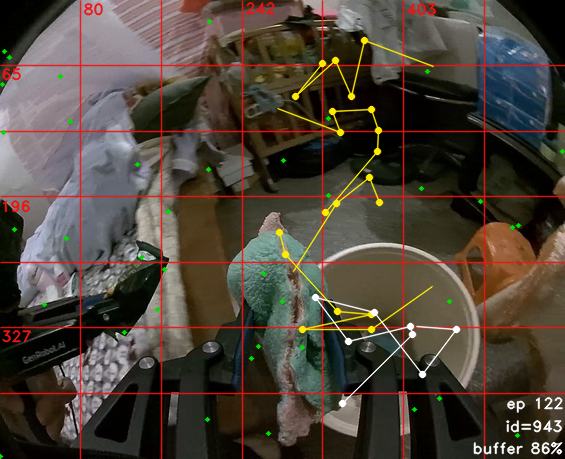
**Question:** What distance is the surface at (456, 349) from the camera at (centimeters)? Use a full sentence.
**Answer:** The surface at (456, 349) lies at roughly 20.7 centimeters from the camera.

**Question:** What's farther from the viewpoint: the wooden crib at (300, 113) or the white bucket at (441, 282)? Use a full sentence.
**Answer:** From the camera's viewpoint, the farther of the wooden crib at (300, 113) and the white bucket at (441, 282) is the wooden crib.

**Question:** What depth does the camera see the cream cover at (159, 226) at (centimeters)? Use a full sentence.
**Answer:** The depth of the cream cover at (159, 226) is 29.9 centimeters.

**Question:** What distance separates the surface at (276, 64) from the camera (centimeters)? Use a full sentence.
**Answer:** The picture puts the surface at (276, 64) at a depth of 68.3 centimeters.

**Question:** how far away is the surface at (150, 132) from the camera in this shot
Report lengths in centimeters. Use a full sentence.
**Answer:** The z-distance from the camera to the surface at (150, 132) is 35.5 centimeters.

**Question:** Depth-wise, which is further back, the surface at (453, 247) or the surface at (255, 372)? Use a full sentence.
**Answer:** Seen from the camera, of the surface at (453, 247) and the surface at (255, 372) the further one is the surface at (453, 247).

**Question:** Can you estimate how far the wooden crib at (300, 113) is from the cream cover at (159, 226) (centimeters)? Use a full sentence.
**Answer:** Measured point to point, the cream cover at (159, 226) and the wooden crib at (300, 113) are 88.9 centimeters apart.

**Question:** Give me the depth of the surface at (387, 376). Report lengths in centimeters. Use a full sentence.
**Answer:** Looking through the camera, the surface at (387, 376) is about 5.8 centimeters away.

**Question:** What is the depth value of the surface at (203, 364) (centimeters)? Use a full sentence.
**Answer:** Measured from the camera, the surface at (203, 364) is 6.6 centimeters away.

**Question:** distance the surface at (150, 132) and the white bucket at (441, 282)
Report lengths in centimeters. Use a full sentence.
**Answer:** The surface at (150, 132) and the white bucket at (441, 282) are 61.0 centimeters apart.

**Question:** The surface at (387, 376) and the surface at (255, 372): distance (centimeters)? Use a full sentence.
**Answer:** The direct distance between the surface at (387, 376) and the surface at (255, 372) works out to 13.6 centimeters.

